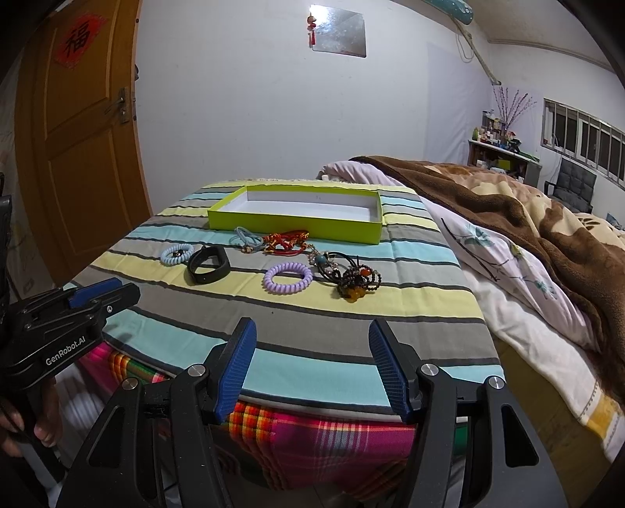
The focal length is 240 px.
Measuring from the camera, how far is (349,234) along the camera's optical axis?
13.12 inches

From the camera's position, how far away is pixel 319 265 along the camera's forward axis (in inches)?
11.05

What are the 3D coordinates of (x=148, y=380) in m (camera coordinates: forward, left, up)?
(0.149, 0.136, -0.099)

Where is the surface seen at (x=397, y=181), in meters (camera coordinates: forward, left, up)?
(0.696, -0.272, 0.254)

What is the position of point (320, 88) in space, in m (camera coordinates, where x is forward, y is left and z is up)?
(1.236, -0.059, 1.102)

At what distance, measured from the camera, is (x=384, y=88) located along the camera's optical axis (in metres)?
1.34

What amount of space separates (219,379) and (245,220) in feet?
1.02

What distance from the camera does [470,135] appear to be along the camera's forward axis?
5.896ft

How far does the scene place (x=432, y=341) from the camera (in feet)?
0.61

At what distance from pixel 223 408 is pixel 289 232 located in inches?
11.68

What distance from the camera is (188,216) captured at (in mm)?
443

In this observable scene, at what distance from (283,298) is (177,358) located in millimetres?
120

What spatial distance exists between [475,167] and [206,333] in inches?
59.74

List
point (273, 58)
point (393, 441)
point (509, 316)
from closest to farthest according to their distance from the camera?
point (393, 441)
point (509, 316)
point (273, 58)

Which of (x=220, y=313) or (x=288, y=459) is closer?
(x=288, y=459)

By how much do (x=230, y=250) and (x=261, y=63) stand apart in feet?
4.51

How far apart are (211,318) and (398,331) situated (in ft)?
0.58

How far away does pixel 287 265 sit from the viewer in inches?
11.11

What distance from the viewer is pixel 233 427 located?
5.14 inches

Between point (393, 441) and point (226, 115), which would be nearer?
point (393, 441)

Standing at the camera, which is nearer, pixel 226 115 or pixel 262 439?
pixel 262 439

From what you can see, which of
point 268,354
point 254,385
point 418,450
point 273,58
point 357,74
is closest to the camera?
point 418,450

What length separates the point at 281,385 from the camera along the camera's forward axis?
15.8cm
